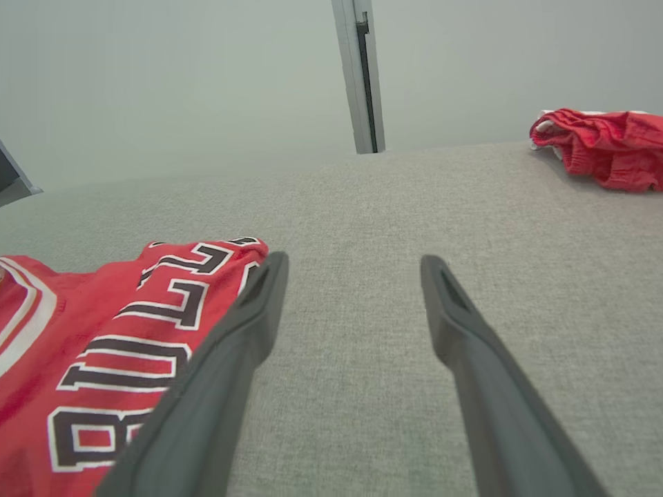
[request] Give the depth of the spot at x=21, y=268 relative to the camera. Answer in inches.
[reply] Roughly 9.7 inches.
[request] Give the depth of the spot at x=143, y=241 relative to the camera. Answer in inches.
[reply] Roughly 12.7 inches.
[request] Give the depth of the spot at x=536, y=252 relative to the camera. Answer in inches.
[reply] Roughly 8.6 inches.
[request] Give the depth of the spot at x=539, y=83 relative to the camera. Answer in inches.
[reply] Roughly 22.6 inches.
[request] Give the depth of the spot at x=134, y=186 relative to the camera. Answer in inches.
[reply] Roughly 18.6 inches.
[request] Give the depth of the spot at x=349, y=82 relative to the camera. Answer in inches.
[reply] Roughly 25.6 inches.
